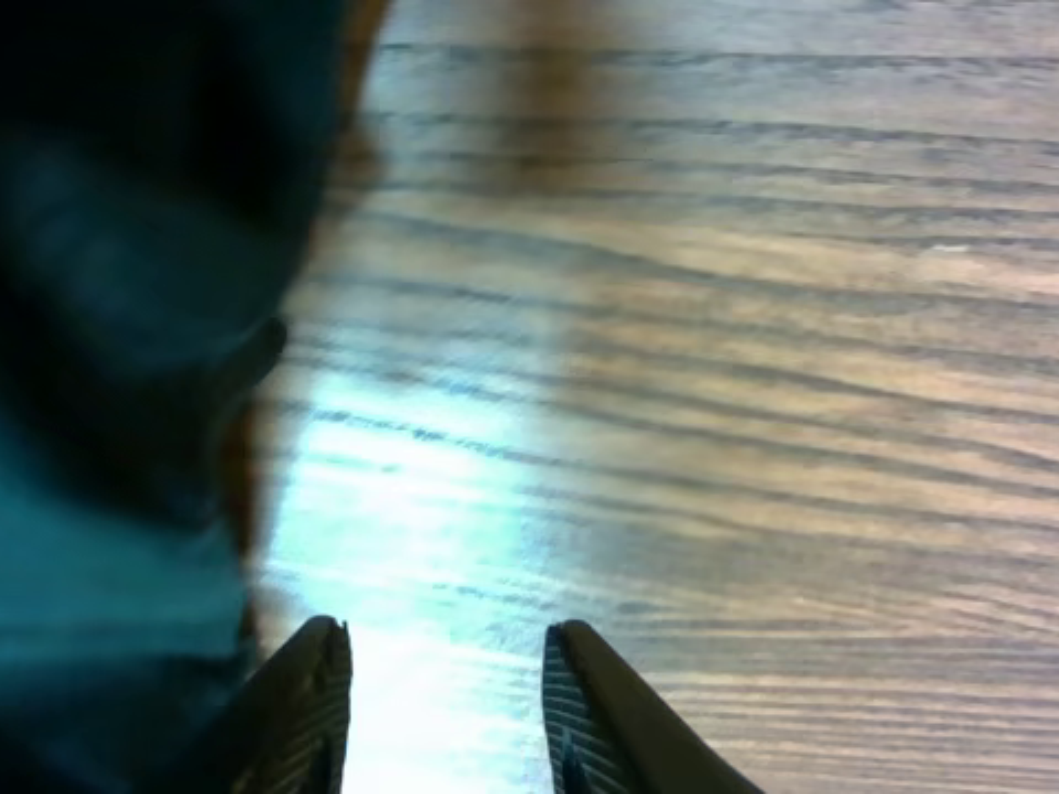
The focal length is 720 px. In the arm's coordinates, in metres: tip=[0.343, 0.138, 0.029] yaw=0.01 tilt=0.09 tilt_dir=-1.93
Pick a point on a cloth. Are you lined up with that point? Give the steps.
Cloth: pixel (36, 162)
Spot straight below the gripper: (451, 491)
Error right in the image: about -0.053 m
Error up in the image: about 0.058 m
Image right, in the arm's axes = (cos(yaw), sin(yaw)) = (cos(0.01), sin(0.01)) = (1.000, 0.010)
Image up, in the arm's axes = (-sin(yaw), cos(yaw)) = (-0.010, 1.000)
Move = error right * image right + error up * image up = -0.053 * (1.000, 0.010) + 0.058 * (-0.010, 1.000) = (-0.054, 0.057) m
Goal = tip + move = (0.343, 0.138) + (-0.054, 0.057) = (0.289, 0.195) m
Length of the move = sqrt((-0.054)^2 + 0.057^2) = 0.079 m
Lined up (within 0.02 m)? 0.079 >= 0.02, so no
